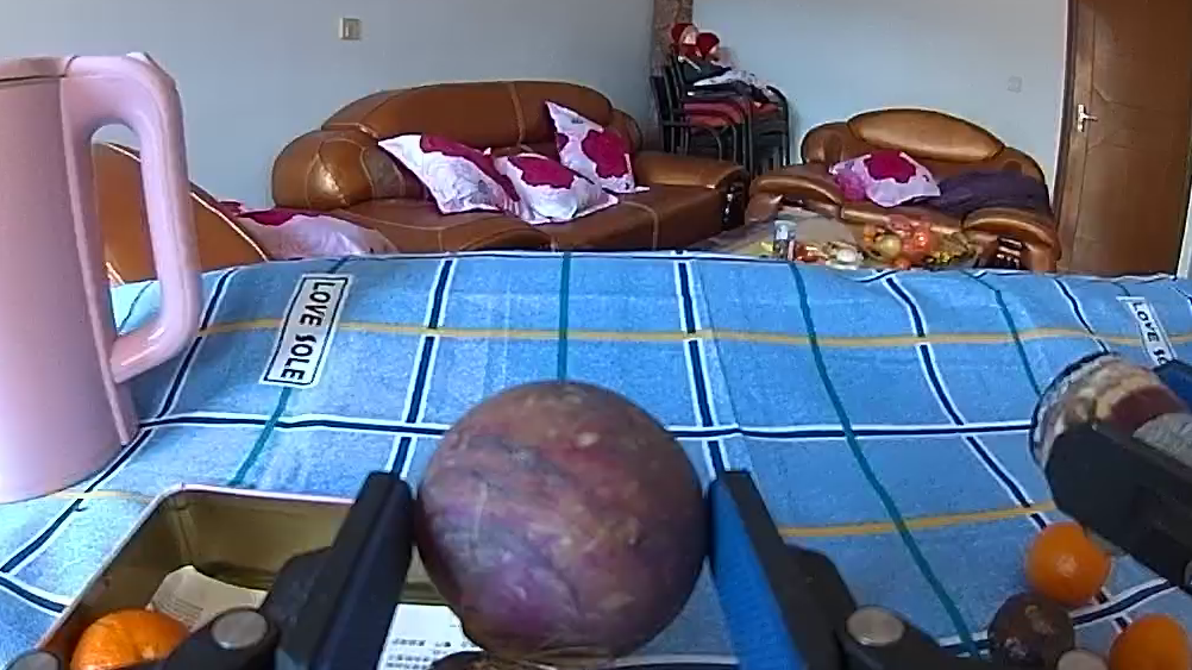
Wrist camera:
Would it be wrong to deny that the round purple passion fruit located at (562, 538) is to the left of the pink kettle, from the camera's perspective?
No.
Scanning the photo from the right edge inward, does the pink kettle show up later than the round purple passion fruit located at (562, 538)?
Yes.
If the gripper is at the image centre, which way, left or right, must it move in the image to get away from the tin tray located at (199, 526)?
Right.
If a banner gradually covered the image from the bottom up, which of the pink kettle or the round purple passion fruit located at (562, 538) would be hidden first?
The round purple passion fruit.
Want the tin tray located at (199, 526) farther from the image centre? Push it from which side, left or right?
Right.
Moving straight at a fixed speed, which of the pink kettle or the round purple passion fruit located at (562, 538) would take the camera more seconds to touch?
The pink kettle.
